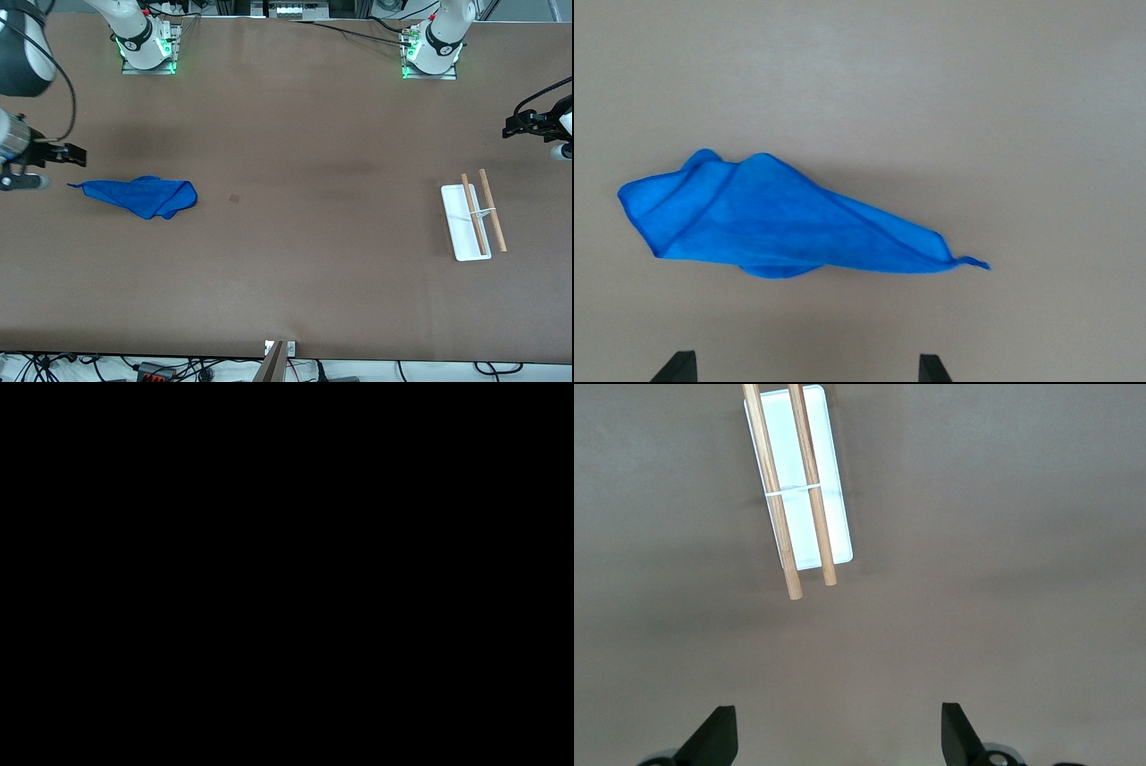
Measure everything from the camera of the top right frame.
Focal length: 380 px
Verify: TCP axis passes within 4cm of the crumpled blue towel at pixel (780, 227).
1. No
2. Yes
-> 1
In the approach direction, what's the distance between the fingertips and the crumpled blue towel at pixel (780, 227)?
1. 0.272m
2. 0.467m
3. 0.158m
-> 1
